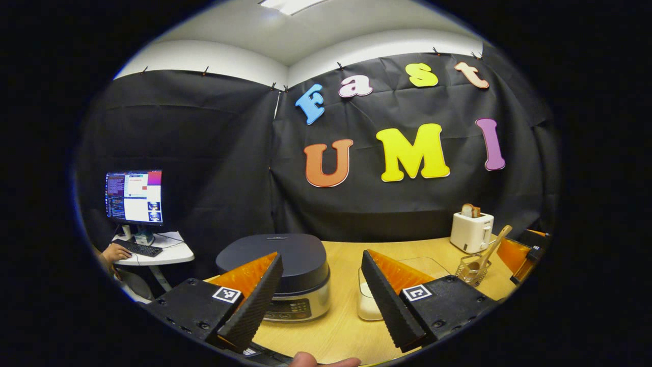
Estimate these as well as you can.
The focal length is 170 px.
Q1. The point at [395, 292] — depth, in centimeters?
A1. Around 7.2 cm.

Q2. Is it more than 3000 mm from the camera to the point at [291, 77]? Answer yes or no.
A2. No.

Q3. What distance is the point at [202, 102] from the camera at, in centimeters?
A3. I'd estimate 66.0 cm.

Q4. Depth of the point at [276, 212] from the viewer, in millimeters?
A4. The depth is 1023 mm.

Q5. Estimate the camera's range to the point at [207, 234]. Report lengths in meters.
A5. Depth: 0.766 m.

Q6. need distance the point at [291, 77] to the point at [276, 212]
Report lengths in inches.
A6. Looks like 63.0 in.

